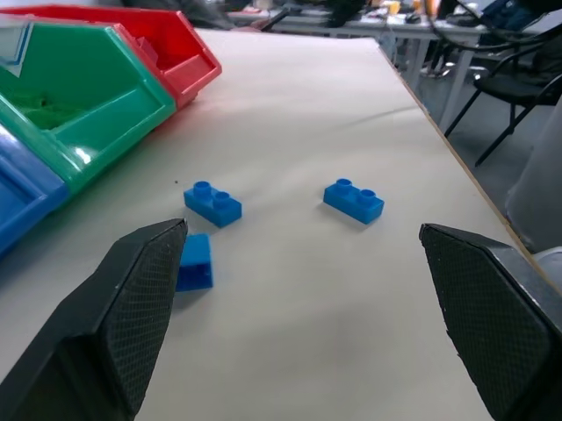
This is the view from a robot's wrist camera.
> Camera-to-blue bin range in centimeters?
About 14.3 centimetres.
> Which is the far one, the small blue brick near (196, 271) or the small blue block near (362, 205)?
The small blue block.
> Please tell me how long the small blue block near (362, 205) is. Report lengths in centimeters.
About 3.5 centimetres.
